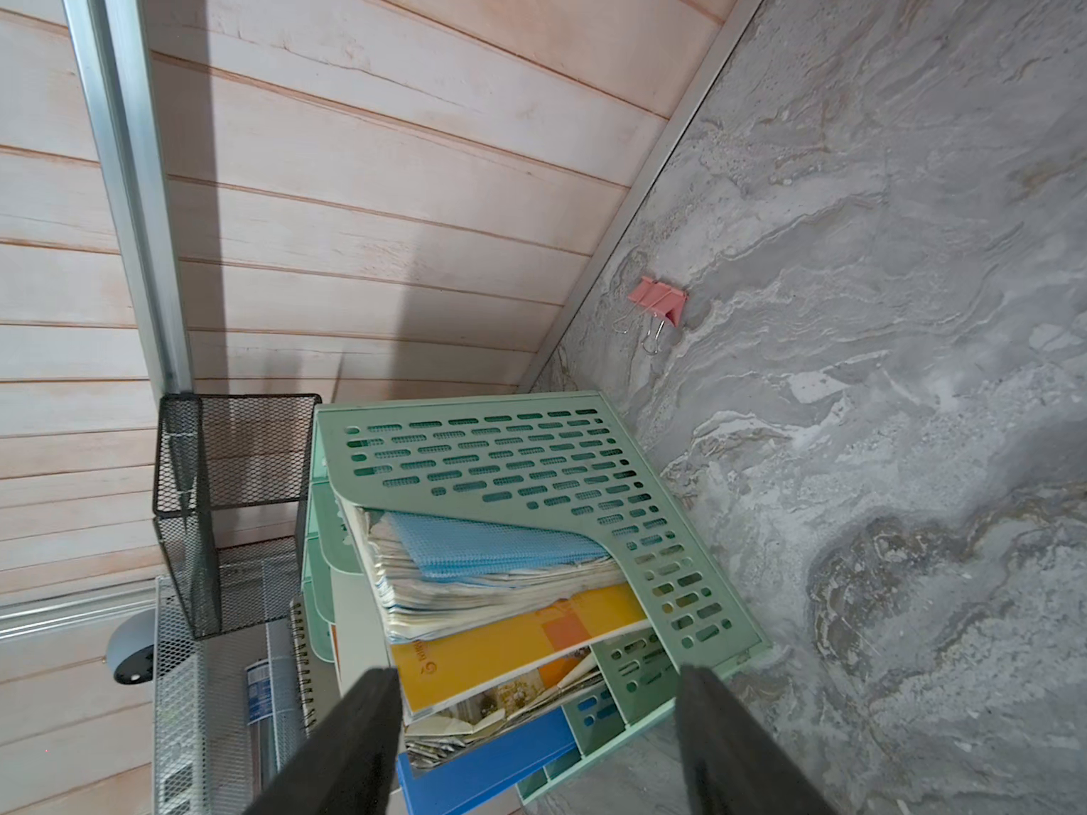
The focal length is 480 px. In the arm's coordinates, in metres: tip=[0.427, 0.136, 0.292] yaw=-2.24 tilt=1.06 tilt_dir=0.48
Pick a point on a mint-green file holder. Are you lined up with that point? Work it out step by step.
Mint-green file holder: at (513, 458)
Where the gripper would land if lowered straight down: (1013, 501)
Gap right in the picture ≈ -0.257 m
Gap up in the picture ≈ -0.007 m (measured parallel to the ground, though from here the point appears above the landing spot)
Picture right, in the arm's axes = (cos(yaw), sin(yaw)) = (cos(-2.24), sin(-2.24)) = (-0.620, -0.784)
Picture up, in the arm's axes = (-sin(yaw), cos(yaw)) = (0.784, -0.620)
Move = gap right × picture right + gap up × picture up = -0.257 × (-0.620, -0.784) + (-0.007) × (0.784, -0.620) = (0.154, 0.206) m
Goal = tip + move = (0.427, 0.136) + (0.154, 0.206) = (0.581, 0.342) m
Length of the move = √(0.154² + 0.206²) = 0.257 m
Lined up (within 0.02 m)? 0.257 ≥ 0.02, so no
